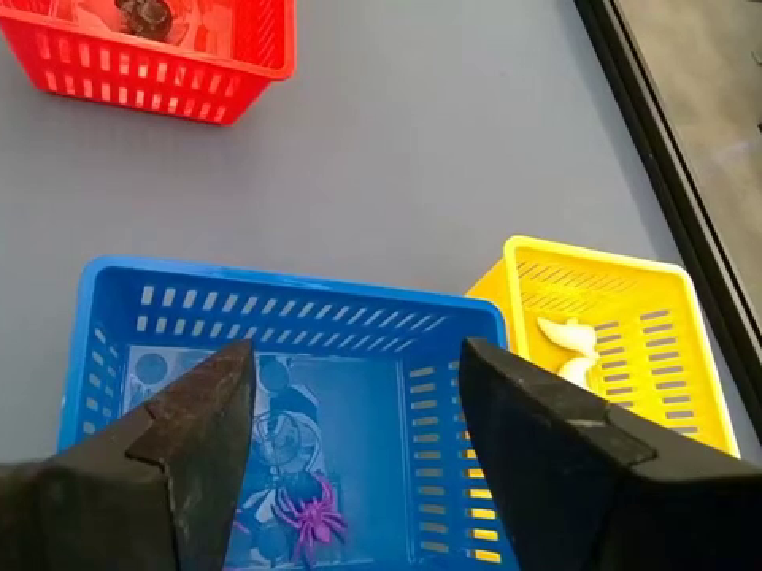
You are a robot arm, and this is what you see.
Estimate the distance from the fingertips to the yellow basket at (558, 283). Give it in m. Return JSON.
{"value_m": 0.180}

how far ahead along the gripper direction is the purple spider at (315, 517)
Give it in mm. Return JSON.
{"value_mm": 60}

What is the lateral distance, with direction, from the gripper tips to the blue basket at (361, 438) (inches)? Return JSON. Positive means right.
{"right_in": 0.5}

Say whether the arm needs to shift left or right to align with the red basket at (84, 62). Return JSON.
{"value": "left"}

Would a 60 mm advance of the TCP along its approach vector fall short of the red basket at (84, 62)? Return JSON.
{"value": true}

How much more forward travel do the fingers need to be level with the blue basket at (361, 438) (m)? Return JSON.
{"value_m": 0.089}

